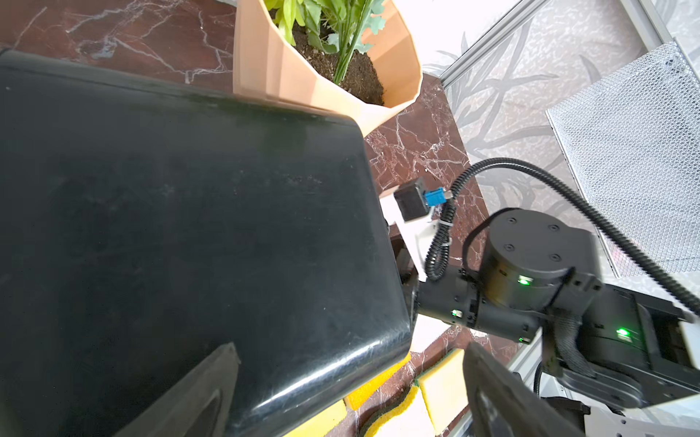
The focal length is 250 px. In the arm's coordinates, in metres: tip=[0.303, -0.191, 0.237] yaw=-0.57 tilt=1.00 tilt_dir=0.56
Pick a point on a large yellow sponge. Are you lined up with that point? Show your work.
Large yellow sponge: at (407, 421)
Going straight down, the gripper lands at: (305, 349)
Gap right in the image ≈ 0.233 m
Gap up in the image ≈ -0.100 m
Image right, in the arm's axes = (cos(yaw), sin(yaw)) = (cos(-0.57), sin(-0.57)) = (0.842, -0.540)
Image up, in the arm's axes = (-sin(yaw), cos(yaw)) = (0.540, 0.842)
Move = gap right × image right + gap up × image up = 0.233 × (0.842, -0.540) + (-0.100) × (0.540, 0.842) = (0.142, -0.210) m
Target = tip + move = (0.303, -0.191) + (0.142, -0.210) = (0.445, -0.401) m
Distance to move = √(0.142² + (-0.210)²) = 0.254 m
Lined up (within 0.02 m)? 0.254 ≥ 0.02, so no
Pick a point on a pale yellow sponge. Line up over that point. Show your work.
Pale yellow sponge: at (441, 383)
Going straight down, the gripper lands at: (305, 349)
Gap right in the image ≈ 0.312 m
Gap up in the image ≈ -0.066 m
Image right, in the arm's axes = (cos(yaw), sin(yaw)) = (cos(-0.57), sin(-0.57)) = (0.842, -0.540)
Image up, in the arm's axes = (-sin(yaw), cos(yaw)) = (0.540, 0.842)
Move = gap right × image right + gap up × image up = 0.312 × (0.842, -0.540) + (-0.066) × (0.540, 0.842) = (0.227, -0.224) m
Target = tip + move = (0.303, -0.191) + (0.227, -0.224) = (0.530, -0.415) m
Distance to move = √(0.227² + (-0.224)²) = 0.319 m
Lined up before the move (within 0.02 m)? 0.319 ≥ 0.02, so no
